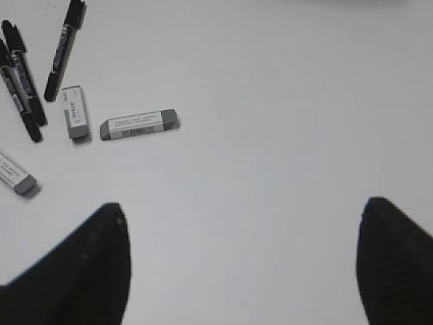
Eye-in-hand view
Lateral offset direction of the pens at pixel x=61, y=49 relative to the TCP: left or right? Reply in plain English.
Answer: The side of the gripper that the pens at pixel x=61, y=49 is on is the left.
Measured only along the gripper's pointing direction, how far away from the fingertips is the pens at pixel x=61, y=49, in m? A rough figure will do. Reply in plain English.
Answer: The along-axis distance from the fingertips to the pens at pixel x=61, y=49 works out to 0.36 m.
